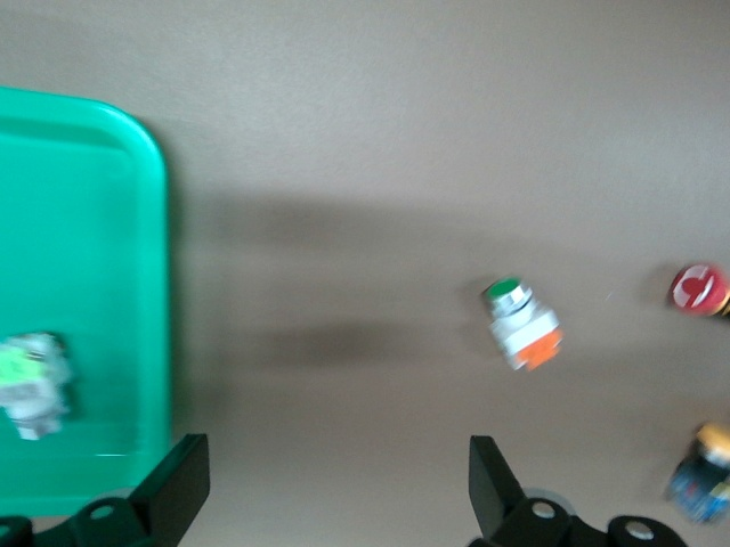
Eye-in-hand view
The depth of the silver-green button located at [29, 382] is 26.1 cm.
A straight line from the spot at [577, 225] to the green tray located at [80, 228] would be 33.8 cm long.
The green tray located at [80, 228] and the spot at [396, 405] differ in depth, and the closer of them is the green tray located at [80, 228].
Going straight from the spot at [234, 507] to the silver-green button located at [29, 382] covers 17.4 cm.
The 3D distance between the spot at [274, 287] and the spot at [396, 405] comes to 13.2 cm.
The camera is separated from the spot at [674, 128] by 31.8 cm.
